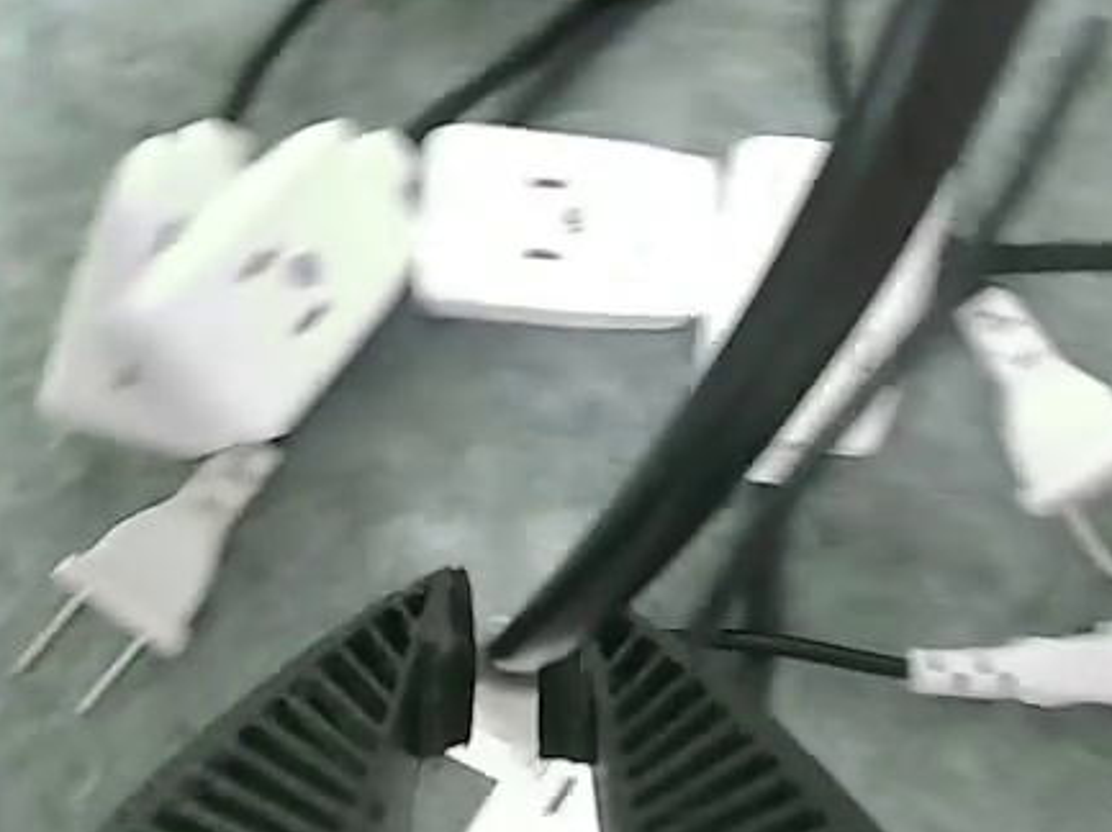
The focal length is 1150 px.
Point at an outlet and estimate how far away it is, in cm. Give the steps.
Location: (558, 232)
Endpoints: (420, 216), (706, 244)
Apparent size = √((706 - 420)² + (244 - 216)²) = 287 px
Actual size ≈ 4.9 cm
Depth = focal length × actual size / apparent size = 1150 × 4.9 / 287 = 19.6 cm
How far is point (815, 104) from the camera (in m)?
0.22
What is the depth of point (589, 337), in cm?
21.8
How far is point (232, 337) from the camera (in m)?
0.19
